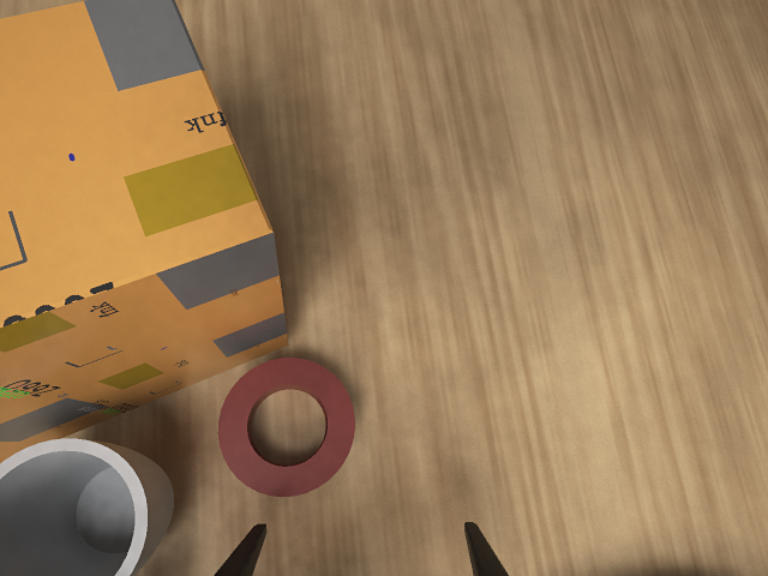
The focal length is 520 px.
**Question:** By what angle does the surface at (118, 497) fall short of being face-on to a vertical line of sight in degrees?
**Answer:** 0

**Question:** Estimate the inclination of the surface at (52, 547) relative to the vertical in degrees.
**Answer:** 7

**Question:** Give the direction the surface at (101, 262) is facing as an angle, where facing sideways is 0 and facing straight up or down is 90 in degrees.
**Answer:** 90

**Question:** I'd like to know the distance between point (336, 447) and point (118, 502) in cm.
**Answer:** 9

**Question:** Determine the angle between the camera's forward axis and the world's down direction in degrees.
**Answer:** 19

